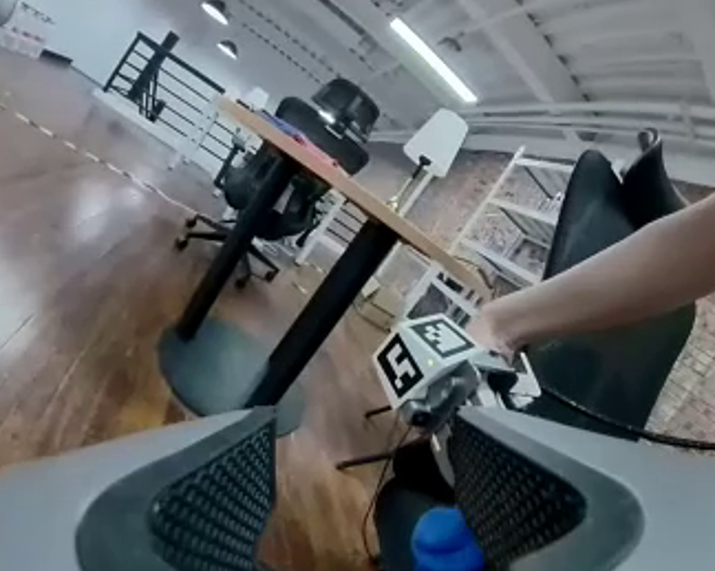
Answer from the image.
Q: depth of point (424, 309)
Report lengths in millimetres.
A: roughly 3658 mm
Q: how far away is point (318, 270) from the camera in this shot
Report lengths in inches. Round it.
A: roughly 130 in
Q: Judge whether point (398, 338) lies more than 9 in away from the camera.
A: yes
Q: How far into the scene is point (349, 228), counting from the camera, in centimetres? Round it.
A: roughly 536 cm
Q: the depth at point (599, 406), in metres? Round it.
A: roughly 0.50 m
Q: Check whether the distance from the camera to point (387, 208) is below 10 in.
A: no
